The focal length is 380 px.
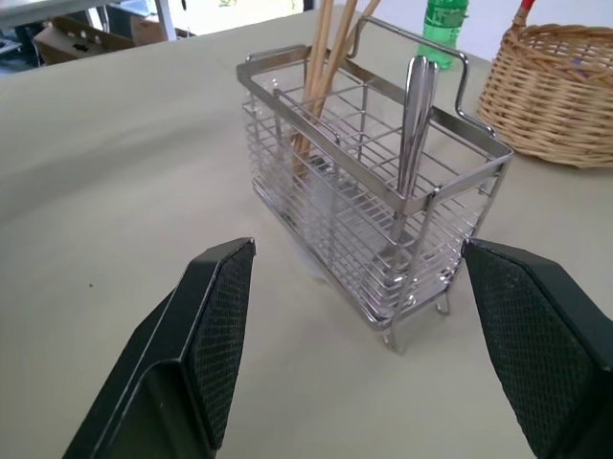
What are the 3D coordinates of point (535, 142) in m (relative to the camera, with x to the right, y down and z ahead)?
(0.262, -0.097, 0.419)

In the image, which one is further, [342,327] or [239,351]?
[342,327]

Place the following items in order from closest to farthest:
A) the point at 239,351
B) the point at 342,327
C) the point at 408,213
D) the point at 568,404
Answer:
the point at 568,404 → the point at 239,351 → the point at 408,213 → the point at 342,327

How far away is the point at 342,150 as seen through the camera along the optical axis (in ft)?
0.678

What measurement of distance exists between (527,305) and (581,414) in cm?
1.9

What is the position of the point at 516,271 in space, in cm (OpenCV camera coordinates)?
(4.3, 0.9, 7.5)

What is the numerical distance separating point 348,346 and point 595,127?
1.210 ft

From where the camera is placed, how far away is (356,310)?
11.25 inches

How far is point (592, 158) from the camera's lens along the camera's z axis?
431mm

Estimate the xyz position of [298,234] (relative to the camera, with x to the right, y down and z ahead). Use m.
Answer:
(-0.003, 0.006, 0.340)

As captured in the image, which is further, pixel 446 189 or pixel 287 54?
pixel 287 54

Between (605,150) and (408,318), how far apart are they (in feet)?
1.121

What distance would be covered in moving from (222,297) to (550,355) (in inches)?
2.34

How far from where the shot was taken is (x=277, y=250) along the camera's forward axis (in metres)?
0.340

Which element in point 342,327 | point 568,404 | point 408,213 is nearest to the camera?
point 568,404

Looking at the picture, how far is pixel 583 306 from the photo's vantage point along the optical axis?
0.064 m

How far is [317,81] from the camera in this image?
0.317 metres

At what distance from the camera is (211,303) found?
0.222 ft

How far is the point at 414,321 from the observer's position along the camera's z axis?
0.283m

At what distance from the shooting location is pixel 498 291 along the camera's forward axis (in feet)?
0.270

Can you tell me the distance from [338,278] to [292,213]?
78 mm

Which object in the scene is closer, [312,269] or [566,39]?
[312,269]

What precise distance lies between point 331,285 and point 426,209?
5.33 inches
